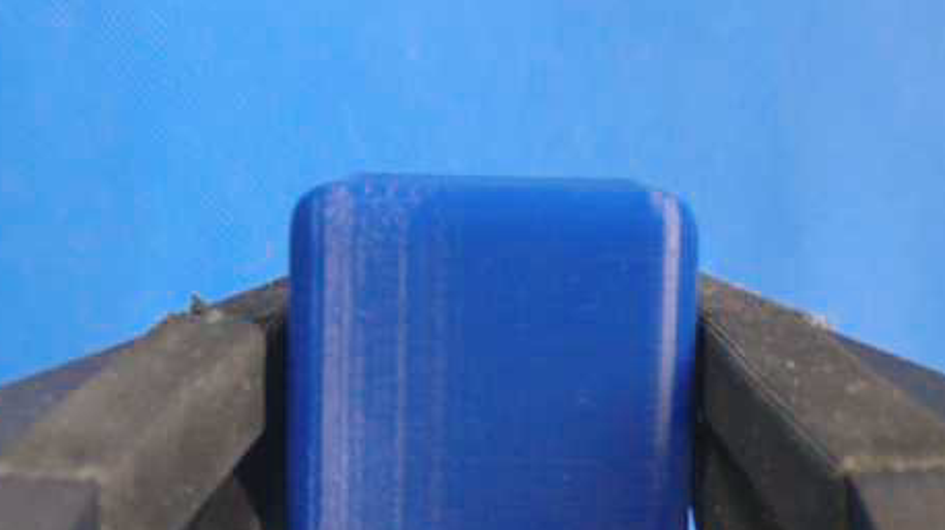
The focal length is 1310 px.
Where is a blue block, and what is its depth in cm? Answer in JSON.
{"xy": [492, 380], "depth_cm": 12.6}
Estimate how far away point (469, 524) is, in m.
0.13
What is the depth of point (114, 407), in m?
0.11
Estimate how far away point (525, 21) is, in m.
0.28
